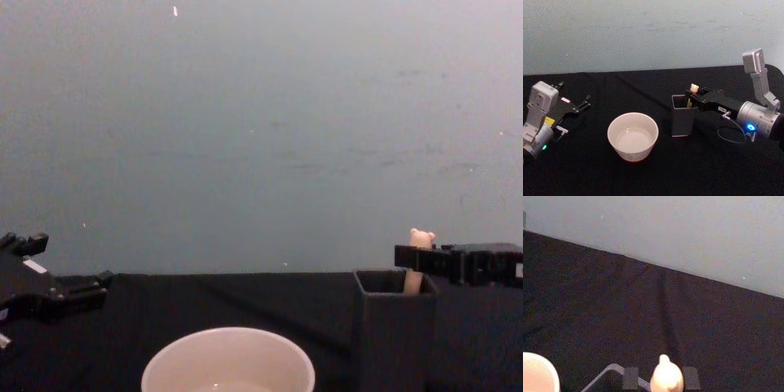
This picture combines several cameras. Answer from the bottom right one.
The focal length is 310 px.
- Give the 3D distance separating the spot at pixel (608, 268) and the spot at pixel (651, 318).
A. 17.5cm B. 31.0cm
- A.
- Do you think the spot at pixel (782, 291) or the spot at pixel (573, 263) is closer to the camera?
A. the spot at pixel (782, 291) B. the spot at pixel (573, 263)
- A.
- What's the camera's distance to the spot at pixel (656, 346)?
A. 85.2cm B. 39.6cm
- B.
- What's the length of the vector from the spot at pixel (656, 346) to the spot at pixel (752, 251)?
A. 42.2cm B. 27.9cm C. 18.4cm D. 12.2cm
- C.
